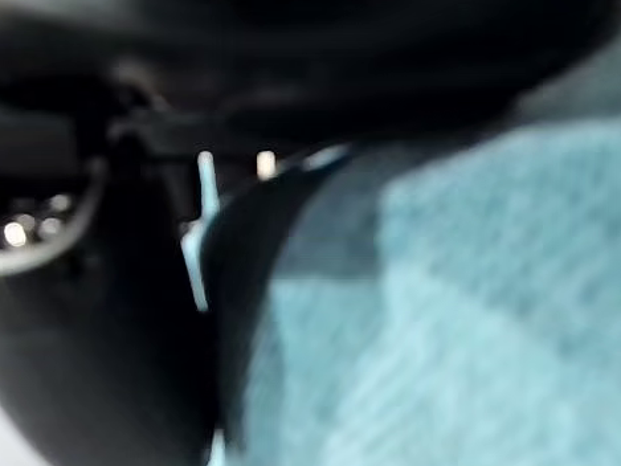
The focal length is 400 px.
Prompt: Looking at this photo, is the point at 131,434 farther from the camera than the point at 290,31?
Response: Yes

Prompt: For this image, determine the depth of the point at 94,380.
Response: Approximately 69 millimetres.

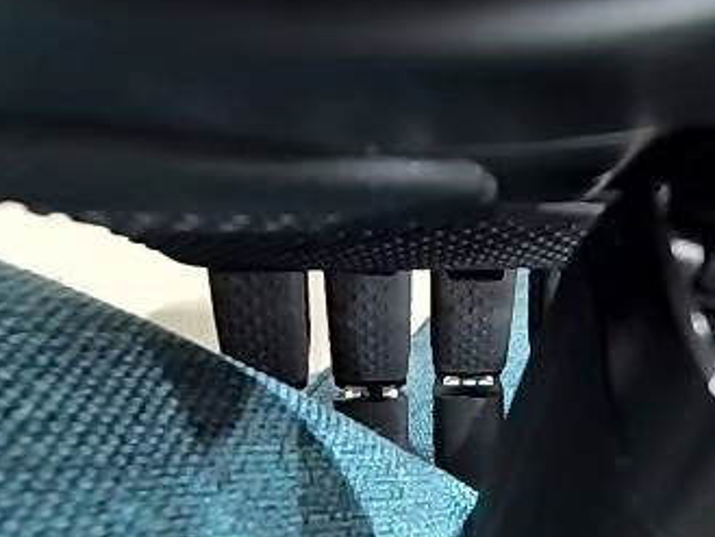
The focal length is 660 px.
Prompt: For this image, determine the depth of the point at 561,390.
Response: Approximately 68 millimetres.

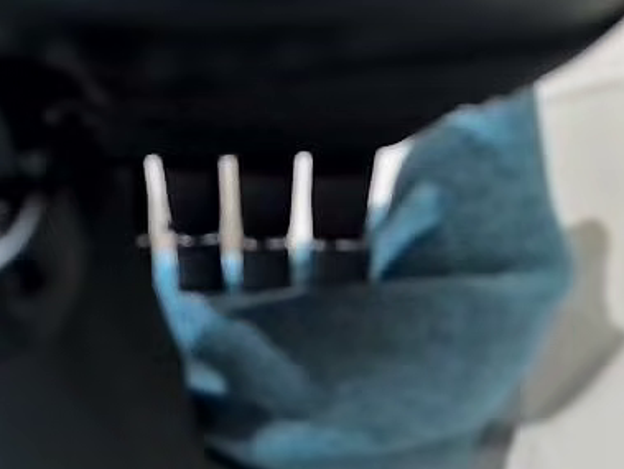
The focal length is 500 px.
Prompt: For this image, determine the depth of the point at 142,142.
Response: Approximately 68 millimetres.

